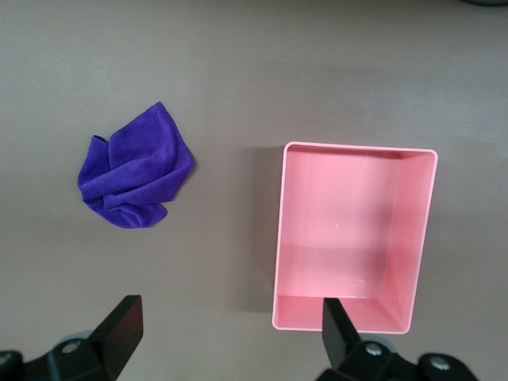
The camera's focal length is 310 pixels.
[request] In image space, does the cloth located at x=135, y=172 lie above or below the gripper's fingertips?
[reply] above
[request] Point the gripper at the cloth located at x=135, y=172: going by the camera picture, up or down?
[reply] up
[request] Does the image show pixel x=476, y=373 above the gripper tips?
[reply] no
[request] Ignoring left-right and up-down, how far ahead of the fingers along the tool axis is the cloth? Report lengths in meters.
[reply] approximately 0.391 metres
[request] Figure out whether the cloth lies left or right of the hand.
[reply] left
